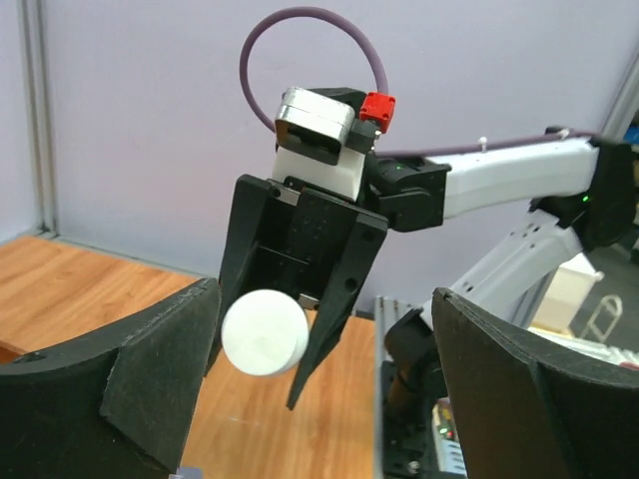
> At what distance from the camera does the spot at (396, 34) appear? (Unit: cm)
63.4 centimeters
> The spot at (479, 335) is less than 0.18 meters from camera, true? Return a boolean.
true
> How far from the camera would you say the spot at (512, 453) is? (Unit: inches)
3.2 inches
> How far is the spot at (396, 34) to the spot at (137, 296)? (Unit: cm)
61.5 centimeters
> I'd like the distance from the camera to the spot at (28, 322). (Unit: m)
0.549 meters
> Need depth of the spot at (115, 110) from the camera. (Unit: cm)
74.3 centimeters
